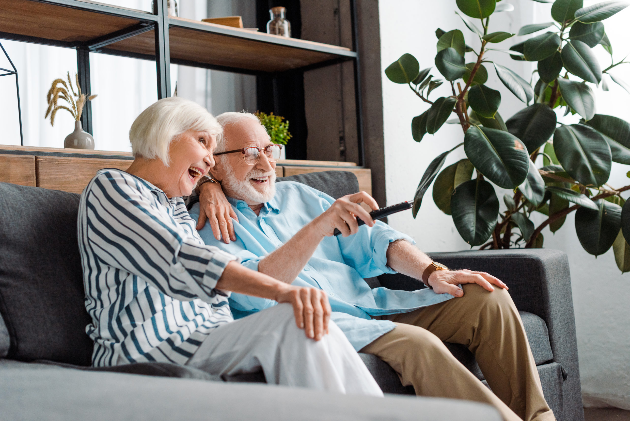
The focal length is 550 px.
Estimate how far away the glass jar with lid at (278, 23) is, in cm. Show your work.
Edge pixels: (278, 6), (278, 35)
True size ≈ 13.2 cm
Apparent size = 35 - 6 = 29 px
Distance = focal length · true size / apparent size = 550 · 13.2 / 29 = 250.3 cm
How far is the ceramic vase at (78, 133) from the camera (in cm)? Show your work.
Edge pixels: (63, 142), (94, 142)
True size ≈ 10.3 cm
Apparent size = 94 - 63 = 31 px
Distance = focal length · true size / apparent size = 550 · 10.3 / 31 = 182.7 cm
